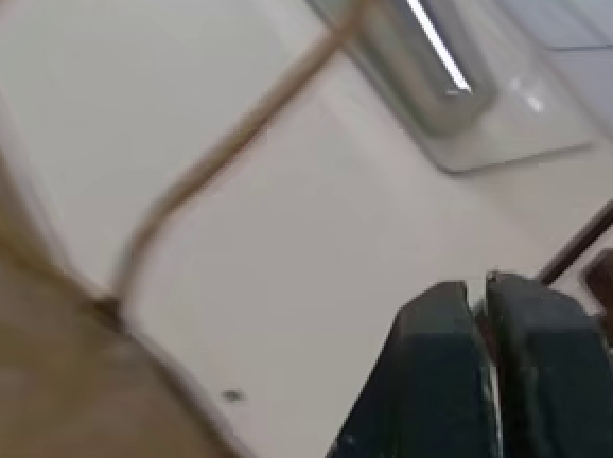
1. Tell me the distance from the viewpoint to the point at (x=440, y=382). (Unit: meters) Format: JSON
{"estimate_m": 0.071}
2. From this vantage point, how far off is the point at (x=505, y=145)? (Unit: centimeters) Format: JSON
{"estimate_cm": 49.5}
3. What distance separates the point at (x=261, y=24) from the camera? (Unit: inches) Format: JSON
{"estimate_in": 18.3}
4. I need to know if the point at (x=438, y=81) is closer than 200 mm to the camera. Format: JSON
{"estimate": false}
